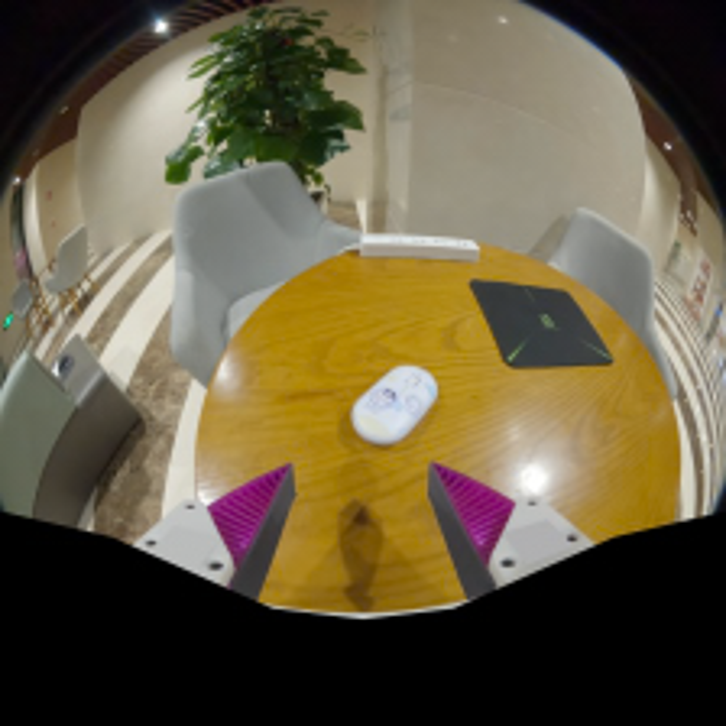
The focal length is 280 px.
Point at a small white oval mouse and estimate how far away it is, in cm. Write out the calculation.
Location: (393, 403)
Opposite edges: (376, 386), (413, 423)
Span in the image = √((413 − 376)² + (423 − 386)²) = 52 px
Actual span ≈ 5.1 cm
Depth = focal length × actual span / span in the image = 280 × 5.1 / 52 = 27.5 cm
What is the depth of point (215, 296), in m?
0.848
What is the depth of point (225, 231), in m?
0.828
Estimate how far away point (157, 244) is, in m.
2.574
